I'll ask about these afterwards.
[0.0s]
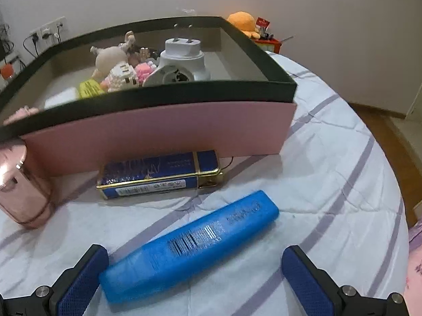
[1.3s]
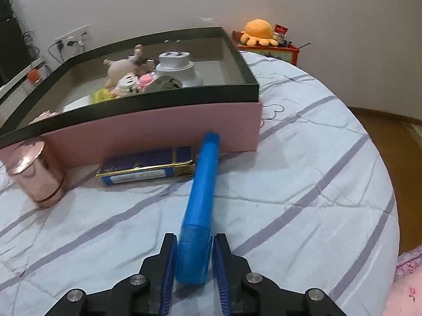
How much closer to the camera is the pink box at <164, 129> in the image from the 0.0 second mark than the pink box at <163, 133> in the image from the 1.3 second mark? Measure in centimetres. 3.1
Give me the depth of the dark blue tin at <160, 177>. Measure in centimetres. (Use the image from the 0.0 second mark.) 12.5
